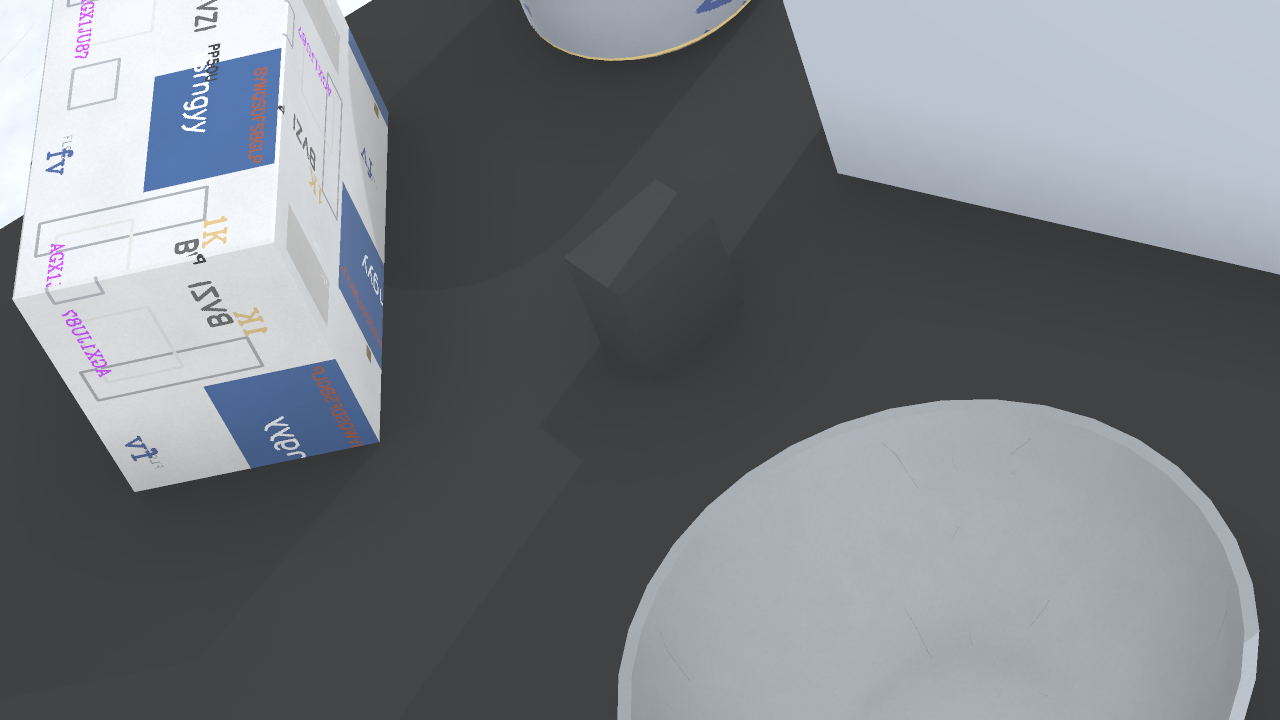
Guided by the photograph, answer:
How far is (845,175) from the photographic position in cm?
80.7

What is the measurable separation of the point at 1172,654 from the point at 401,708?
0.18 m

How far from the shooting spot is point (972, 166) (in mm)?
776

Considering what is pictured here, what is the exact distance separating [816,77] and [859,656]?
0.522 ft

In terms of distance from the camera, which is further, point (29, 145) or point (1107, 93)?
point (29, 145)

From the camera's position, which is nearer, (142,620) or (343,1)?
(142,620)

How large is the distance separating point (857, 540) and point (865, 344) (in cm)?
7.8

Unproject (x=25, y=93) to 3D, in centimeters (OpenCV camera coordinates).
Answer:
(-39.3, -17.0, 198.1)

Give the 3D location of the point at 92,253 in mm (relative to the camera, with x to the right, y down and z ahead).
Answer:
(-132, -26, 746)

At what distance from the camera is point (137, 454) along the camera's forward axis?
78.9cm

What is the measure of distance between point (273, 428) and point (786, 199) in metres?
0.14

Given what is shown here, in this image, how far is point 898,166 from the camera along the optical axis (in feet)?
2.60

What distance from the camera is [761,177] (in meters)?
0.81

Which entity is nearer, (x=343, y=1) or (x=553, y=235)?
(x=553, y=235)

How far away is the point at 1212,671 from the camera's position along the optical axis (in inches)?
25.64

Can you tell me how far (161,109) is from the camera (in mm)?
773

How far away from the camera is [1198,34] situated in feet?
2.28

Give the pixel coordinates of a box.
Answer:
[208,231]
